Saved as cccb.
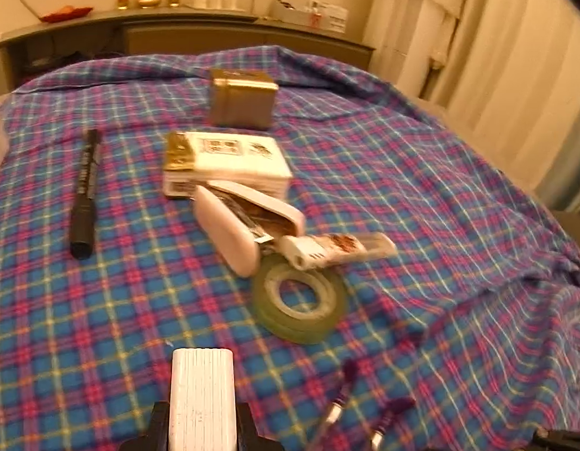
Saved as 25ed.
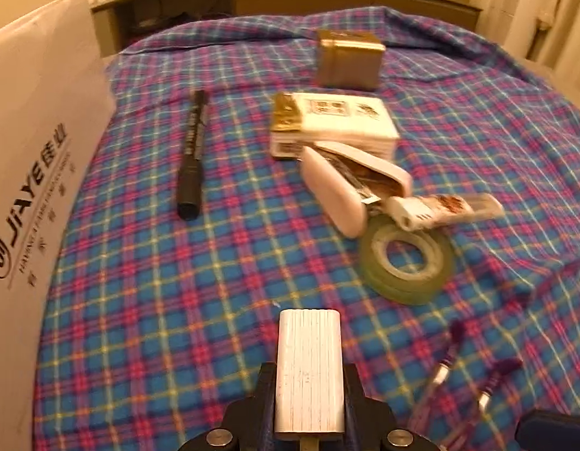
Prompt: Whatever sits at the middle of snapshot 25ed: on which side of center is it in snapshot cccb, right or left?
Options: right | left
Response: left

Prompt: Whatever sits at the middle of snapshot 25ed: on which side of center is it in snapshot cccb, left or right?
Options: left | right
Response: left

